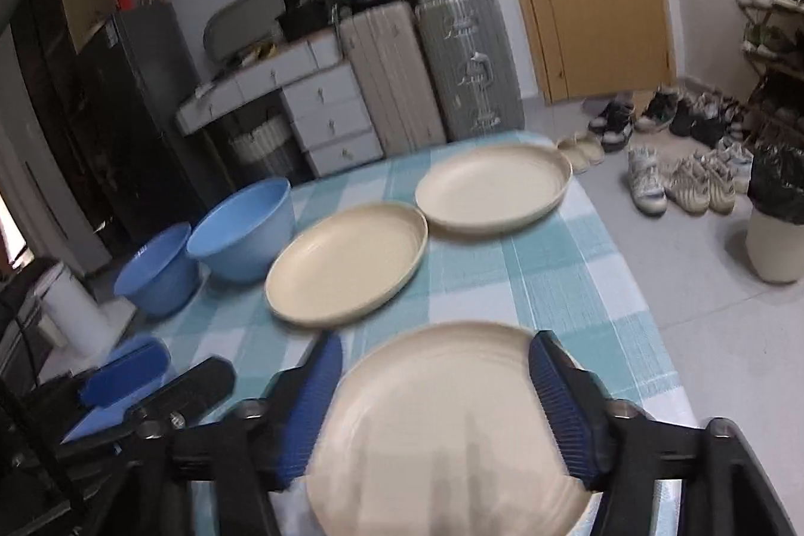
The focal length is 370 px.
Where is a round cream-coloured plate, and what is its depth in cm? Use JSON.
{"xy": [350, 262], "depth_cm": 42.2}
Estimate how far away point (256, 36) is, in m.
1.581
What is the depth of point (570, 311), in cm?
28.4
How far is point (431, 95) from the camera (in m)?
1.451
